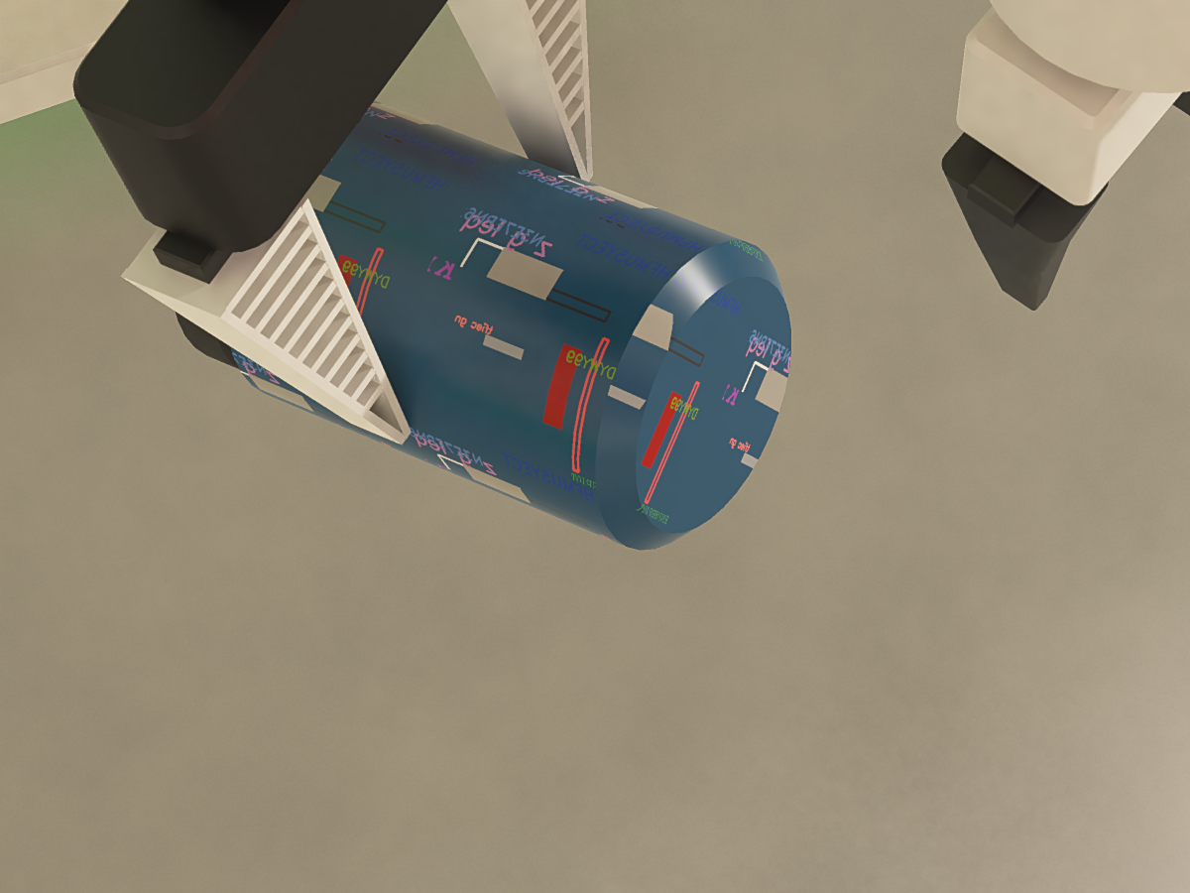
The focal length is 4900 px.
the jar seen at (548, 330) depth (from camera): 3.3 ft
d(the jar seen at (548, 330), the point at (679, 341)): 0.1 ft
measured depth of the point at (575, 569): 6.4 ft
the point at (294, 388) distance from lens: 3.5 ft
the point at (697, 212) observed depth: 6.5 ft
camera proximity the point at (679, 341) vs the point at (608, 183): the point at (679, 341)
the point at (331, 417) distance to camera: 3.5 ft
measured depth of the point at (1040, 355): 6.5 ft
